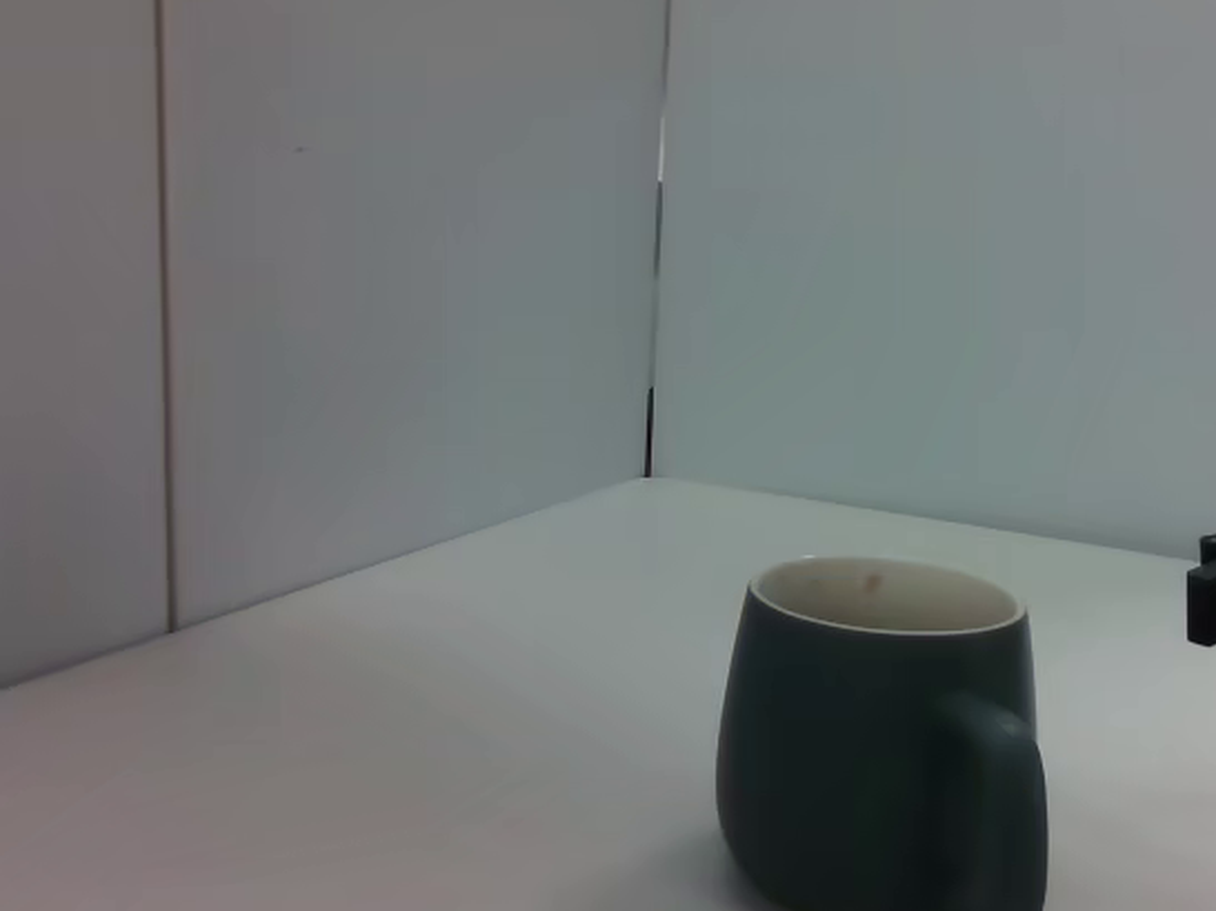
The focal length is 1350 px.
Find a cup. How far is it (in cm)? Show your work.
Pixel: (881, 794)
Opposite edges: (719, 749), (1037, 749)
Apparent span = 1037 - 719 = 318 px
True span ≈ 9.3 cm
Distance from the camera = focal length · true span / apparent span = 1350 · 9.3 / 318 = 39.5 cm
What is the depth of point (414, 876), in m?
0.396
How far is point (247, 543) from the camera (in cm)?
61.7
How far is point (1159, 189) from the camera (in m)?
0.755
